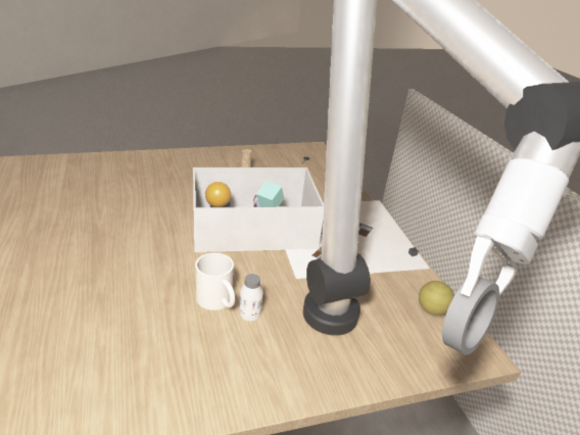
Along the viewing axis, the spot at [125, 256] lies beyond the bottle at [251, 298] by 16.0 cm.
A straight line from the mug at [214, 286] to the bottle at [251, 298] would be 7.7 cm long.
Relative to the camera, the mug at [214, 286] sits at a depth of 92.4 cm.
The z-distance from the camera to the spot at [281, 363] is 86.2 cm.
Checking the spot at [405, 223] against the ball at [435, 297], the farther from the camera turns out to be the spot at [405, 223].
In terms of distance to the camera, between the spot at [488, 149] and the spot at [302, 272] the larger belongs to the spot at [488, 149].
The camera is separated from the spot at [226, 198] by 115.0 cm.
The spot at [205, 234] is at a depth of 108.7 cm.
